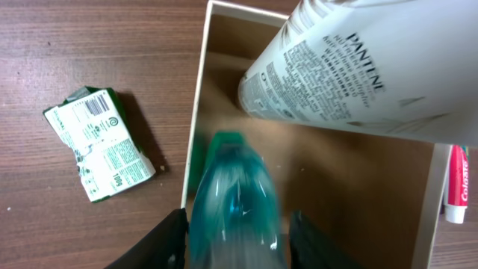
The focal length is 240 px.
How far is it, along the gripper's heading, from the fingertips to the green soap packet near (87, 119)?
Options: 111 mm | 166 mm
111 mm
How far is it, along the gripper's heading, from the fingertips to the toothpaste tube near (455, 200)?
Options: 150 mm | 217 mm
150 mm
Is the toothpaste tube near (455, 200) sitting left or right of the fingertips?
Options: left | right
right
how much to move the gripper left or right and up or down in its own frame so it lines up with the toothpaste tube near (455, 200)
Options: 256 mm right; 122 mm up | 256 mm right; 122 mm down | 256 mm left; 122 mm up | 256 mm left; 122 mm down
256 mm right; 122 mm down
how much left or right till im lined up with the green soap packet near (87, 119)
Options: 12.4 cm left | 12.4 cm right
12.4 cm left
